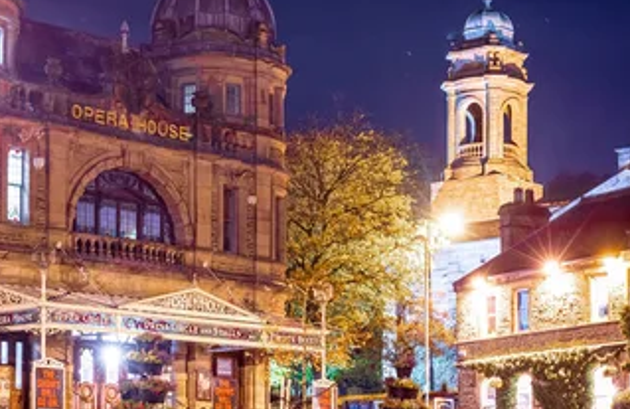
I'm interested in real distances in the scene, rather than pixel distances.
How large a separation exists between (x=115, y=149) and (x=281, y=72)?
9.67 metres

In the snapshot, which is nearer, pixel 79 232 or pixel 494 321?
pixel 79 232

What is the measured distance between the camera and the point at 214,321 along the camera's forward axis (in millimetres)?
52437

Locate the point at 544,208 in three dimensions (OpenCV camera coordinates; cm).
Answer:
(955, 16, 7286)

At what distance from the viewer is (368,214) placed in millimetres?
65094

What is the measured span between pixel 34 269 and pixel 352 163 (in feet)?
56.1

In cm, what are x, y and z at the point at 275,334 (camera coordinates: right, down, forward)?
(-129, 425, 5706)

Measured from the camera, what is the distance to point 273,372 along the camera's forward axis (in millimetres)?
70737

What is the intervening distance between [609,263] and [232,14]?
52.5ft

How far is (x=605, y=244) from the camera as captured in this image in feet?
202

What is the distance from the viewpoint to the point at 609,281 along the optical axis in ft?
200

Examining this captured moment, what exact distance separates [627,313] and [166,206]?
15702 millimetres

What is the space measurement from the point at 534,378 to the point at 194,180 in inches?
573

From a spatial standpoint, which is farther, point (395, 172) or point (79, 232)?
point (395, 172)

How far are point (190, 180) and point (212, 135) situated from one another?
1.96 meters

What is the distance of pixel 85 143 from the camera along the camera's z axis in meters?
54.9

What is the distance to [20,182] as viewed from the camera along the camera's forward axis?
53129 mm

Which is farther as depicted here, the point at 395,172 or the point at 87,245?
the point at 395,172

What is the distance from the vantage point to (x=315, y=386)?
37.7 meters

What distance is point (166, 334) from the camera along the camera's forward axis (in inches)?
1996

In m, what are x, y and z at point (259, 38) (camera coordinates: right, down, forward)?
(-1.99, -5.98, 62.63)
